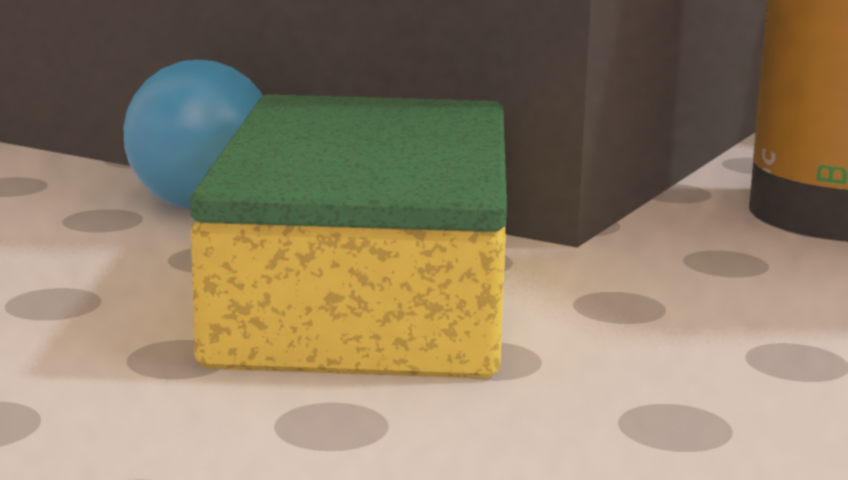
Where along the depth axis is the ball at (x=184, y=125), counting from the camera? In inches, please. Reply in plain English.
It's about 15.7 inches away.

Tell me how far into the scene the spot at pixel (x=498, y=199) sits, measured from the camera. In inches, please. Reply in plain English.
I'd say 11.8 inches.

Would the spot at pixel (x=188, y=94) be more than 20 inches from the camera in this shot?
No

how far away is the sponge at (x=354, y=239) from the camera in this shot
In inches, please. Reply in plain English.
I'd say 11.8 inches.

Guess how far the spot at pixel (x=240, y=30) is from the lens. In inches, please. Reply in plain English.
The spot at pixel (x=240, y=30) sits about 17.0 inches away.

